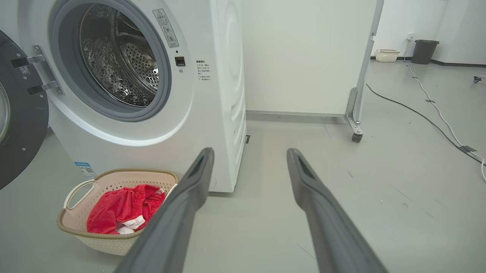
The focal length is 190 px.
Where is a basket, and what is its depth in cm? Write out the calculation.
Location: (387, 55)
Opposite edges: (376, 55), (398, 55)
Apparent size = 398 - 376 = 22 px
True size ≈ 30.3 cm
Distance = focal length · true size / apparent size = 190 · 30.3 / 22 = 261.7 cm
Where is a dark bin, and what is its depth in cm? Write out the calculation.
Location: (426, 46)
Opposite edges: (414, 49), (433, 53)
Apparent size = √((433 - 414)² + (53 - 49)²) = 19 px
True size ≈ 22.6 cm
Distance = focal length · true size / apparent size = 190 · 22.6 / 19 = 226.0 cm
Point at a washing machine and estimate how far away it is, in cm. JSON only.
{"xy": [130, 63], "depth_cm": 78.7}
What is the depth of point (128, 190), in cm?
50.5
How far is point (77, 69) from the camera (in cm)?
49.8
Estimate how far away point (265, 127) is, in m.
1.071
